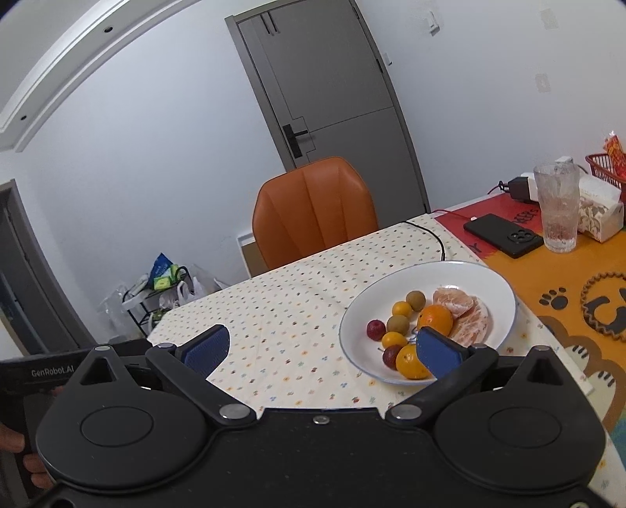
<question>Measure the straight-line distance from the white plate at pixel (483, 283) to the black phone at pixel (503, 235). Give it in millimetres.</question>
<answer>~171 mm</answer>
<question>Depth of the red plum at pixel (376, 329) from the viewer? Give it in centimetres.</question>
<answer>~33.1 cm</answer>
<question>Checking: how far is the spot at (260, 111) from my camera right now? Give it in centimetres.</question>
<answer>~172.7 cm</answer>
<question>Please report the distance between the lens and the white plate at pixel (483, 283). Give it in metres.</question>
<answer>~0.314 m</answer>
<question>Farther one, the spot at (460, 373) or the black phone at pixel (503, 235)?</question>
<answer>the black phone at pixel (503, 235)</answer>
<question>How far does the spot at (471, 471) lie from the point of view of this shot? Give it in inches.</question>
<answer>~1.4 in</answer>
